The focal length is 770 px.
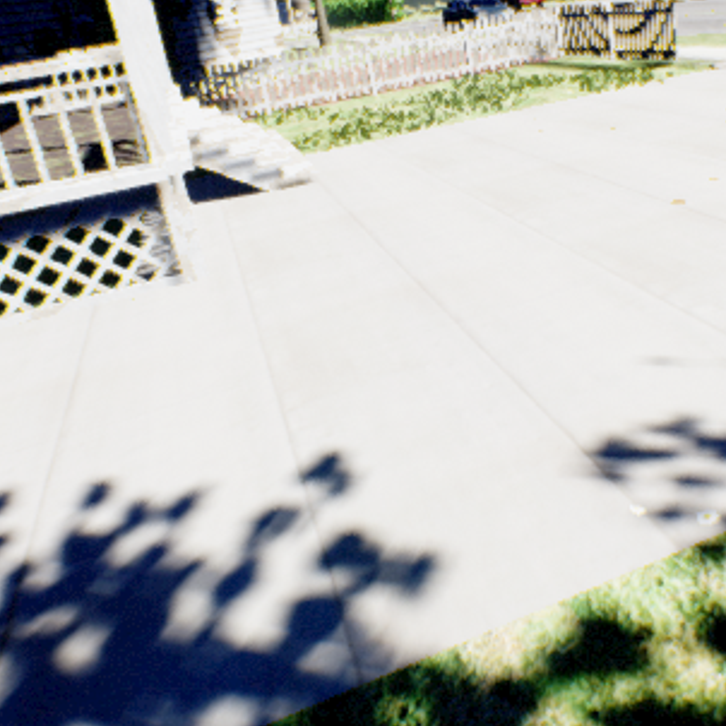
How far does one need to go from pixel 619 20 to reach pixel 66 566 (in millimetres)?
15671

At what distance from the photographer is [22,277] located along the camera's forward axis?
6.84 meters

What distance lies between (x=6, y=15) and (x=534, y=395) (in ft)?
59.6

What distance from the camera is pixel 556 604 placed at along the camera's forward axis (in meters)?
2.89

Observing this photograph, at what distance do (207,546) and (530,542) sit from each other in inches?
55.6

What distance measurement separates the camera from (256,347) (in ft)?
18.1

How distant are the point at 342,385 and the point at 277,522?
121 centimetres

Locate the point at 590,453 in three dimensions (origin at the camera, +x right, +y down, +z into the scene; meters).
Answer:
(1.07, 0.41, 3.61)

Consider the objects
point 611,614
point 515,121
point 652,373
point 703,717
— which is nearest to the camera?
point 703,717

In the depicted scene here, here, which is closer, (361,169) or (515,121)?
(361,169)

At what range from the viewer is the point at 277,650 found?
3033 mm

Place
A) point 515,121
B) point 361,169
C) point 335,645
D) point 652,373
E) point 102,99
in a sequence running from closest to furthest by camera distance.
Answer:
1. point 335,645
2. point 652,373
3. point 361,169
4. point 515,121
5. point 102,99

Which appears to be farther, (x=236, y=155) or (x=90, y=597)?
(x=236, y=155)

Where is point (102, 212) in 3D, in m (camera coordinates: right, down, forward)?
(-2.20, -1.32, 6.76)

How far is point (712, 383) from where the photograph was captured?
153 inches

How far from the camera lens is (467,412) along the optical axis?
4.16m

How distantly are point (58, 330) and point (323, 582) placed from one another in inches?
166

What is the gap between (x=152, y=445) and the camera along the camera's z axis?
457 centimetres

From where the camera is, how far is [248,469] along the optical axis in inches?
163

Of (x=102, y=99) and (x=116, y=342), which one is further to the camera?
(x=102, y=99)

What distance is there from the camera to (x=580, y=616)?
2819 mm

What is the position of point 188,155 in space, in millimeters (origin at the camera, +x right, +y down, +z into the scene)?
(-1560, -1906, 6973)

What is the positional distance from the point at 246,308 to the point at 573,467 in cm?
339
